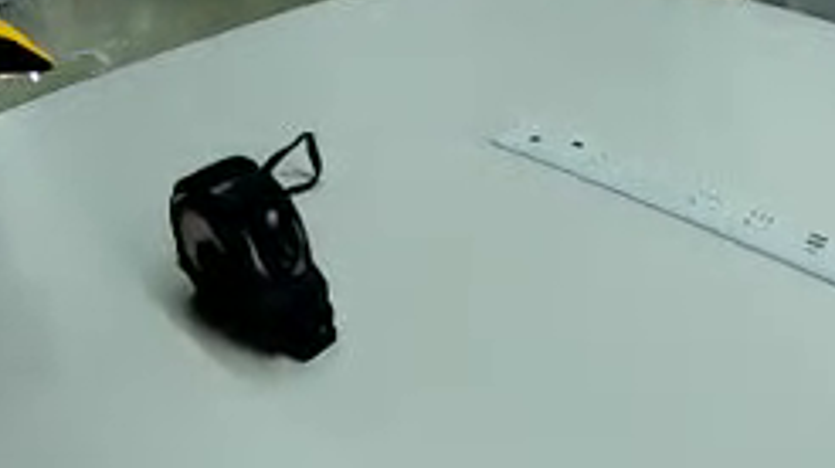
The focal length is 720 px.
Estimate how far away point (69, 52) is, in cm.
317.9
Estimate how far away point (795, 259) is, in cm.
39.5
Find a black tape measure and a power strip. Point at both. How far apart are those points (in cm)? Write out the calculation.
Black tape measure: at (235, 218), depth ≈ 34.5 cm
Power strip: at (816, 252), depth ≈ 39.9 cm
Difference across the image ≈ 35.3 cm
Depth difference = 39.9 − 34.5 = 5.4 cm
Distance = √(difference across the image² + depth difference²) = √(35.3² + 5.4²) = 35.7 cm
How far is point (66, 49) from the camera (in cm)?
325.3
